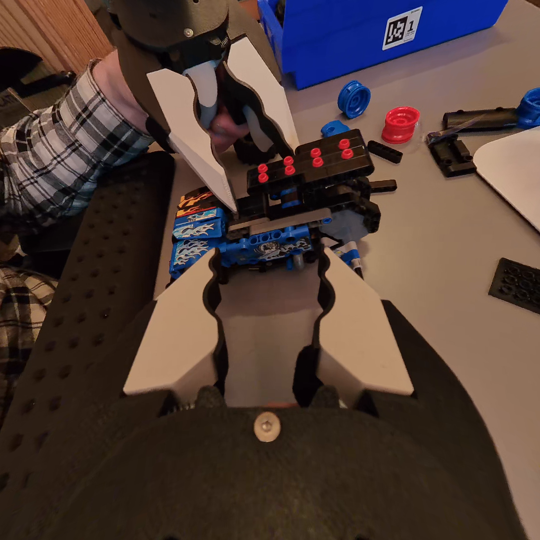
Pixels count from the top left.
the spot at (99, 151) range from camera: 0.258 m
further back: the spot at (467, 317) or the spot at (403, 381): the spot at (467, 317)
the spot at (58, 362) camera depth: 0.181 m
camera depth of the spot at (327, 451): 0.046 m
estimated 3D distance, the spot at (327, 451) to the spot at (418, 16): 0.443 m
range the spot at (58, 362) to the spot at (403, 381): 0.241 m
